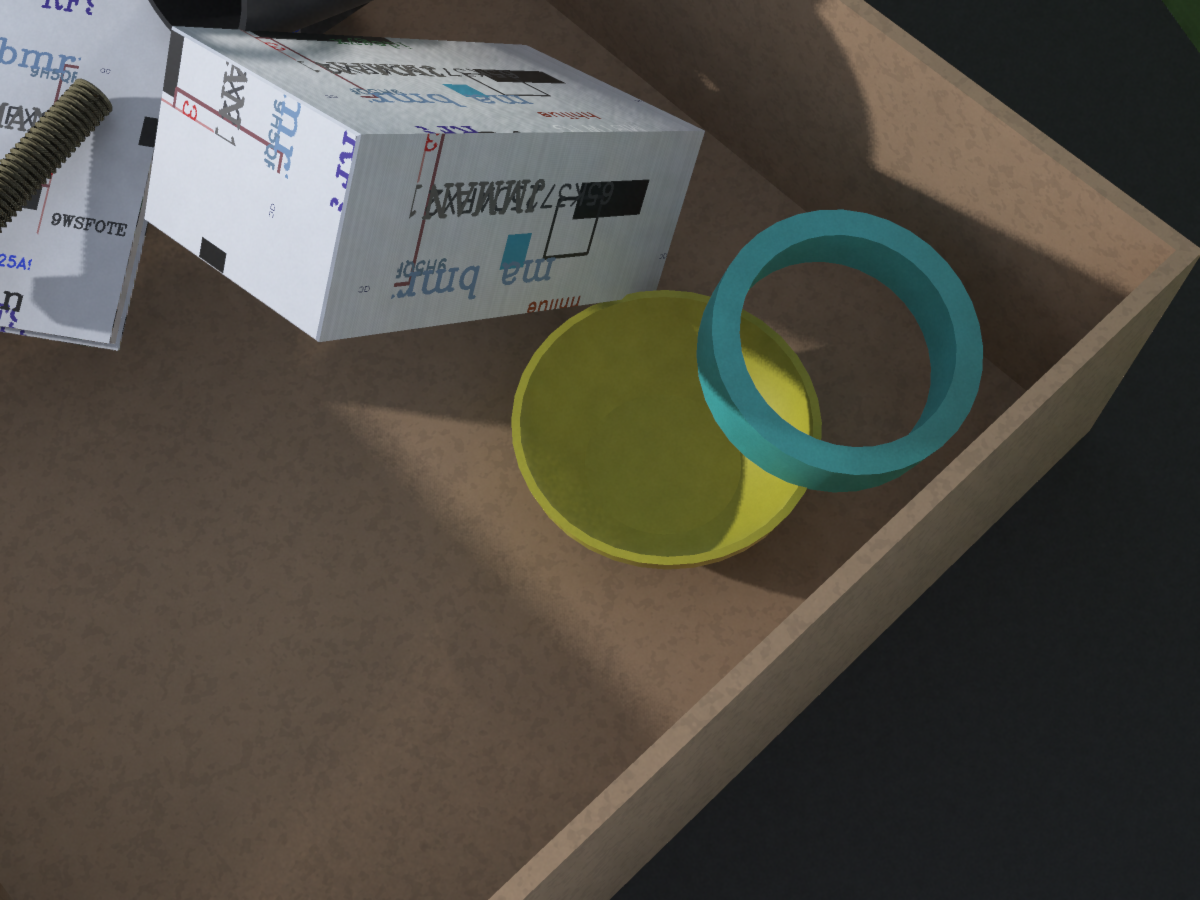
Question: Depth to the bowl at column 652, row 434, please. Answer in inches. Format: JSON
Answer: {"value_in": 21.9}

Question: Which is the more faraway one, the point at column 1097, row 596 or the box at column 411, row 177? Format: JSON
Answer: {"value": "point at column 1097, row 596"}

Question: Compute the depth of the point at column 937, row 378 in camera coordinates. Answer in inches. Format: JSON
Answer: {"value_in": 20.6}

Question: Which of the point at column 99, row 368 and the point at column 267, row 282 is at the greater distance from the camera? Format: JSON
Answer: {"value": "point at column 99, row 368"}

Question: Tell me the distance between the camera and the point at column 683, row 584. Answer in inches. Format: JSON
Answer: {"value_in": 21.0}

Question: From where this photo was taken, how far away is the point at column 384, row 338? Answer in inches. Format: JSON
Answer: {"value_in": 22.9}

